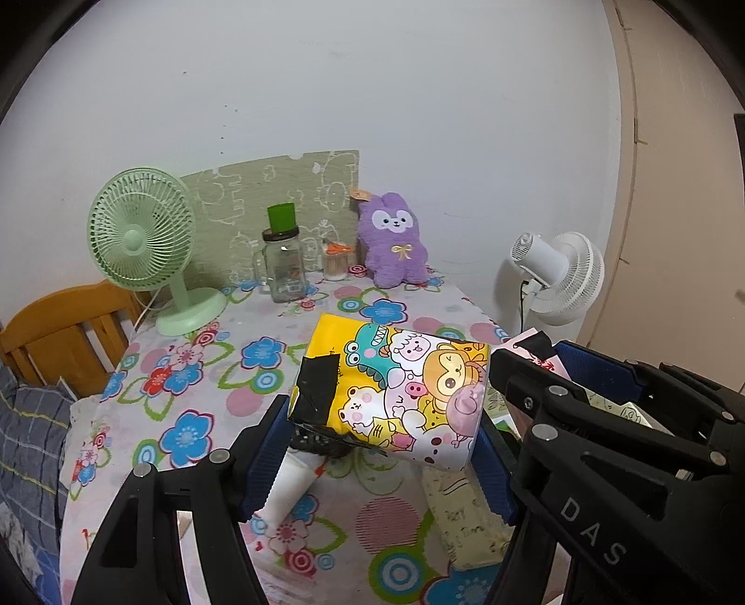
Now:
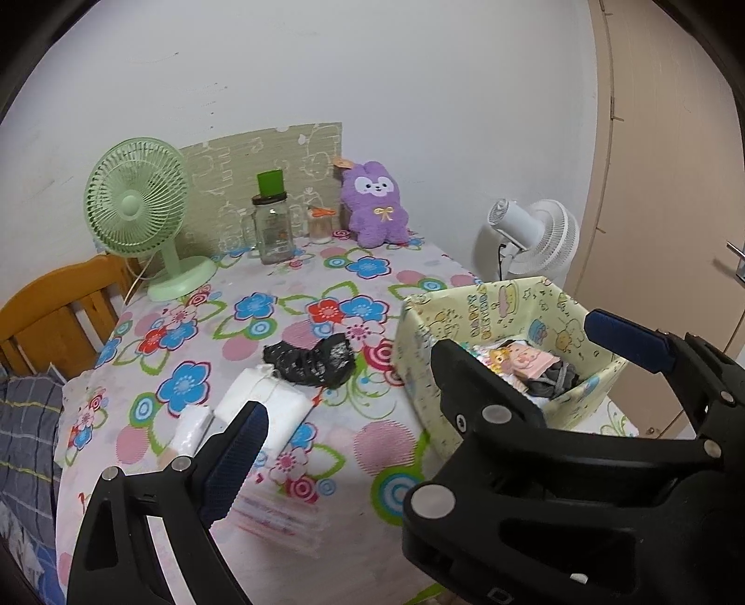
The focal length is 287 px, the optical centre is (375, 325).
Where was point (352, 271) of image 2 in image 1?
[366, 316]
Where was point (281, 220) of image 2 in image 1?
[293, 256]
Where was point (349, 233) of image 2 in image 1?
[366, 270]
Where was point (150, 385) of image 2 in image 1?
[153, 431]
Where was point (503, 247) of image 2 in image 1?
[526, 284]
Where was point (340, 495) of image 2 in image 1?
[338, 571]
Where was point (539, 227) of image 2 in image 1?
[563, 262]
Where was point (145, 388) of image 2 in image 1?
[149, 434]
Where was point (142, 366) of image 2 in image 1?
[146, 409]
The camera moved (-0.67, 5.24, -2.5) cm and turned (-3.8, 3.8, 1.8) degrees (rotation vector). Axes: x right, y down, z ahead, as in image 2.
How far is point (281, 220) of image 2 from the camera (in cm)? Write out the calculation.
Match in image 1: (293, 256)
Lens distortion: too large to triangulate
Estimated depth ~ 51.6 cm
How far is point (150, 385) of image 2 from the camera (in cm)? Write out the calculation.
Match in image 1: (153, 431)
Lens distortion: too large to triangulate
Estimated depth ~ 29.0 cm
